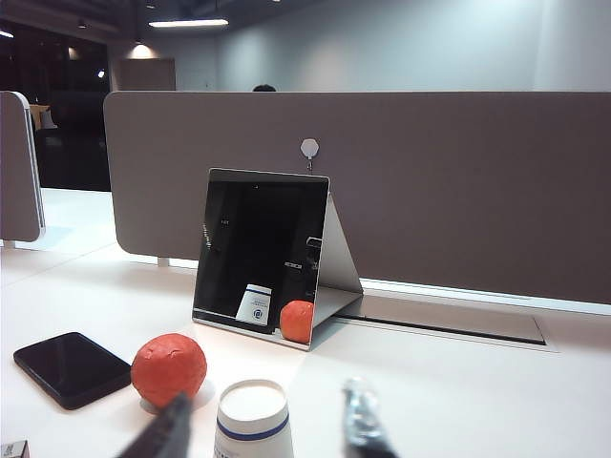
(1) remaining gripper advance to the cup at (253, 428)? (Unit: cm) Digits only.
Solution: 12.9
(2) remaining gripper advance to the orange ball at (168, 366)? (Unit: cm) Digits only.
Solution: 23.2
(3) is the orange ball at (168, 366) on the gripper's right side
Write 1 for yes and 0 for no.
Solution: 0
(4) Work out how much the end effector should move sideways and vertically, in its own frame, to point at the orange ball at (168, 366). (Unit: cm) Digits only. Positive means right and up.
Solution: -13.7, -26.2
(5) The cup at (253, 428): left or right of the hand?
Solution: left
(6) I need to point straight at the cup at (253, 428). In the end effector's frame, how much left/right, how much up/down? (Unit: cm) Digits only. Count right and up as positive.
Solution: -3.5, -20.6
